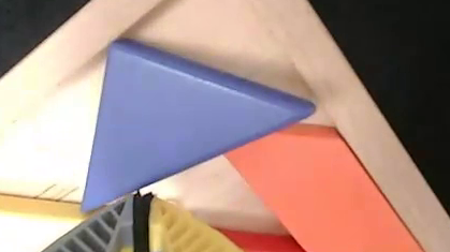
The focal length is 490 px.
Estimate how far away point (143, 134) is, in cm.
11.5
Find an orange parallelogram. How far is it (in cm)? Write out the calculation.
Location: (320, 190)
Opposite edges: (290, 234), (369, 176)
Size in pixels = sqrt((369 - 290)**2 + (234 - 176)**2) = 98 px
Real size ~ 2.5 cm
Depth = focal length * real size / size in pixels = 490 * 2.5 / 98 = 12.5 cm
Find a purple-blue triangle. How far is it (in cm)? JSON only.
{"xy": [176, 121], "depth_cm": 11.2}
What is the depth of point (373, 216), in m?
0.128
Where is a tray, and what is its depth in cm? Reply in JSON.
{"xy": [337, 88], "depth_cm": 11.5}
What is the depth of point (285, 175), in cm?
12.4
